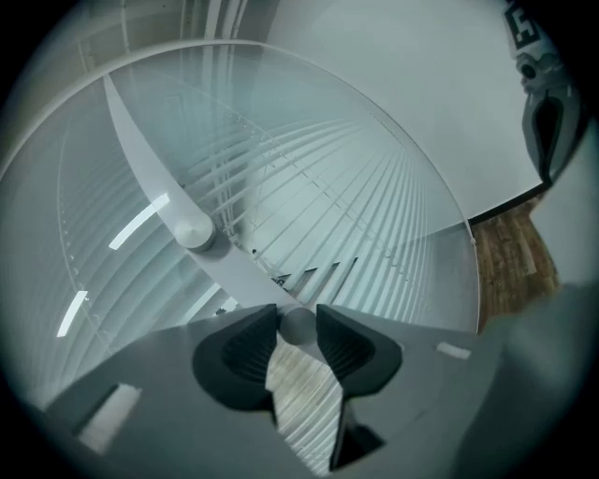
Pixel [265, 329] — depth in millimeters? 88
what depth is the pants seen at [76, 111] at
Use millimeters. Not in the image.
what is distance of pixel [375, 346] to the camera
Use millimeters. 46
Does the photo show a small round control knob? Yep.
